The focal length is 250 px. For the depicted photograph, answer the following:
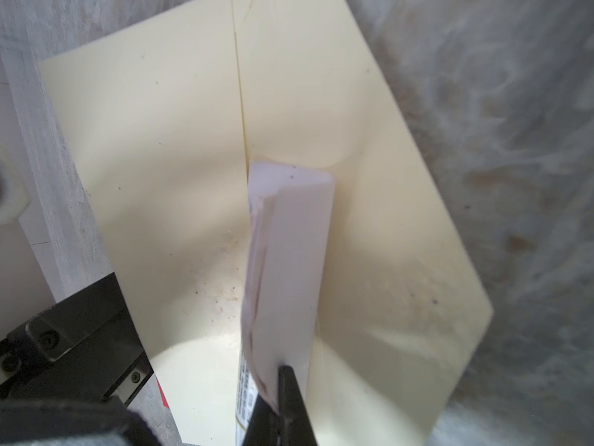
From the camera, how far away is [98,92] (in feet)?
0.372

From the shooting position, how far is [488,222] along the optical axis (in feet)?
0.235

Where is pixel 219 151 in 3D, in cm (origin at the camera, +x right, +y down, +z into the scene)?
(-3.4, -2.8, 10.6)

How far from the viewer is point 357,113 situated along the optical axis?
3.18 inches

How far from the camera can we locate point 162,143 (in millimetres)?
110

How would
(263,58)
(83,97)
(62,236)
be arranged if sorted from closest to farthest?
(263,58)
(83,97)
(62,236)

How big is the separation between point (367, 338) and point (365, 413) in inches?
1.27

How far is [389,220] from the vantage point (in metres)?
0.081

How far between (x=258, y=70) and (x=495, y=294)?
0.332ft

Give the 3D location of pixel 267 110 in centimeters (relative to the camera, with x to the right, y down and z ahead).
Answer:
(-1.2, -3.9, 9.6)

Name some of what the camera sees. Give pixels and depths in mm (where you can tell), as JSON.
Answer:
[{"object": "envelope", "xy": [160, 154], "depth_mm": 111}, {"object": "letter", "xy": [291, 270]}]

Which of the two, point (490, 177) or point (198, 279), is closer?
point (490, 177)

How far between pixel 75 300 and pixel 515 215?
0.557ft

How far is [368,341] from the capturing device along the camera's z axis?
9.5cm

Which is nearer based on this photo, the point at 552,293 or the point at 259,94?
the point at 552,293

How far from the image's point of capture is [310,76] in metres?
0.086

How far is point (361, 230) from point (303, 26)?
0.065m

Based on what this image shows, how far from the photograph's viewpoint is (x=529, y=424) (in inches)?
2.88
